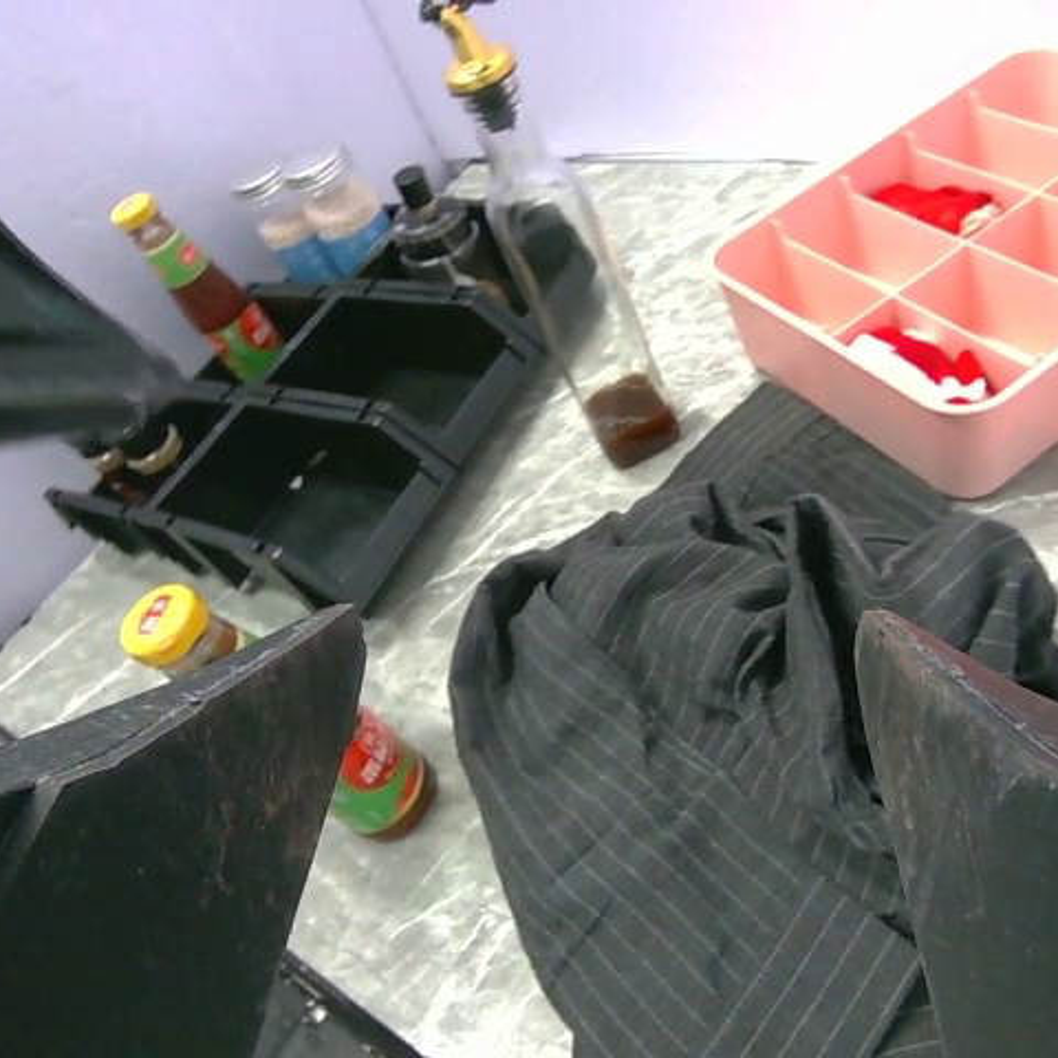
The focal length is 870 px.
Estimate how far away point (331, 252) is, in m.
0.748
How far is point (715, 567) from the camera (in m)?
0.440
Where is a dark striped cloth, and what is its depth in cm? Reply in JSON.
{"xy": [653, 688], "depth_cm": 44.0}
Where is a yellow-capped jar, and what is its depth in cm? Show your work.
Position in the image: (173, 633)
Opposite edges: (158, 666), (206, 606)
Apparent size = √((206 − 158)² + (666 − 606)²) = 77 px
True size ≈ 2.8 cm
Depth = focal length × true size ÷ apparent size = 870 × 2.8 ÷ 77 = 31.6 cm
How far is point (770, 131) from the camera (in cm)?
77.4
